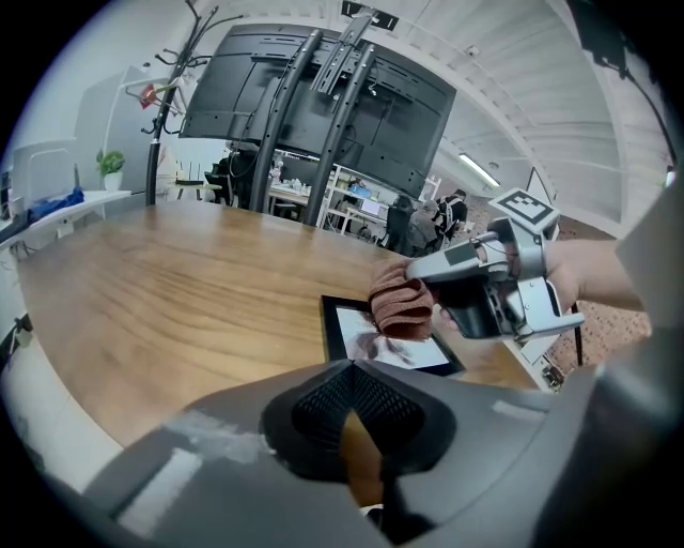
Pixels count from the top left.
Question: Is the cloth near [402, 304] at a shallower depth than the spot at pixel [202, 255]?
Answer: yes

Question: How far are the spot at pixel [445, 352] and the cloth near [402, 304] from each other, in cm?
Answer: 8.7 cm

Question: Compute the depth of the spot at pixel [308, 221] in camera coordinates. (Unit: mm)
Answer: 545 mm

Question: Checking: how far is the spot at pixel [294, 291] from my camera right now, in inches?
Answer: 7.7 in

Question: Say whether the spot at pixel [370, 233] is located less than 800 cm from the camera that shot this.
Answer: yes

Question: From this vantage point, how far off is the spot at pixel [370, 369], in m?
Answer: 0.091 m

